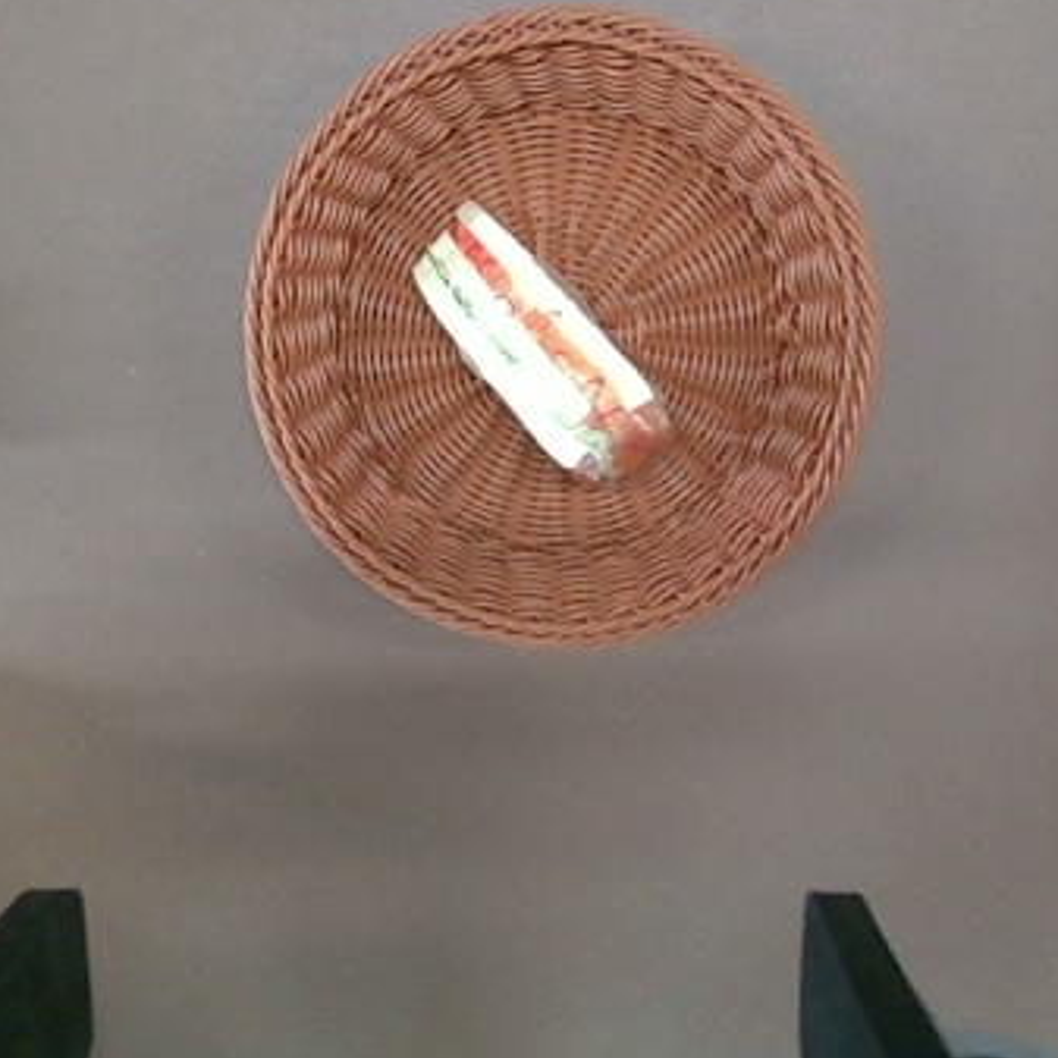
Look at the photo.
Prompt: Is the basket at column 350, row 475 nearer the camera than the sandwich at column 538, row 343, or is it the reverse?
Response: Pretty sure it's the sandwich.

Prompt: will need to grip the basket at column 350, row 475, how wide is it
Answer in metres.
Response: I'd put it at 0.292 metres.

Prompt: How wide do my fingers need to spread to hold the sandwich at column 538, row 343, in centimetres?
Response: That'd be about 5.1 centimetres.

